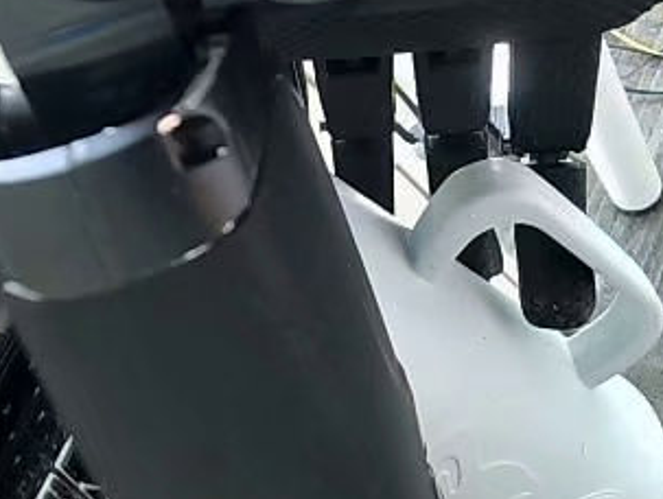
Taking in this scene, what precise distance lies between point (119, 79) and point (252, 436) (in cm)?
4.0

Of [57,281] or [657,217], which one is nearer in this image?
[57,281]

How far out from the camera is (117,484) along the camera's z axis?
0.081 meters

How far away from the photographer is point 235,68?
2.41 inches

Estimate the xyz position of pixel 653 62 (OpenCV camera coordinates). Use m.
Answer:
(0.426, -0.248, 0.847)

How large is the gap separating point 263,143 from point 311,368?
2.5 cm

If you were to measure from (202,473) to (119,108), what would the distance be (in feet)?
0.136

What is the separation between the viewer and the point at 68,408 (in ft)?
0.252

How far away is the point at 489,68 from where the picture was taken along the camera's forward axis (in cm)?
14.2

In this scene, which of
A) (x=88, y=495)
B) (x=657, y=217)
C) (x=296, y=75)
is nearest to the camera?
(x=296, y=75)

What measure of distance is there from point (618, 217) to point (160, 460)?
2.641ft

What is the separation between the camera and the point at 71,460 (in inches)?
13.59

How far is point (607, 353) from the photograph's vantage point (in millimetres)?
136

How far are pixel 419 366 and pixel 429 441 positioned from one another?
0.045 feet

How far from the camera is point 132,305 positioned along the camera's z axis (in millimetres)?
66

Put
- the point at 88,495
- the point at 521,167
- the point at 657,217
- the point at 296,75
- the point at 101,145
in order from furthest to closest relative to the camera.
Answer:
the point at 657,217, the point at 88,495, the point at 521,167, the point at 296,75, the point at 101,145

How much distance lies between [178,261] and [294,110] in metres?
0.020

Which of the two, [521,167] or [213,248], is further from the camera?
[521,167]

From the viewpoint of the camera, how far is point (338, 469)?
79 mm

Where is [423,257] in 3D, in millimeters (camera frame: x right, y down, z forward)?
(16, 1, 117)

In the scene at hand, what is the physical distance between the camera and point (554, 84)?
0.118 m

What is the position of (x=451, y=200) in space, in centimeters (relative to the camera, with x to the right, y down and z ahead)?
(2.1, -0.9, 11.6)
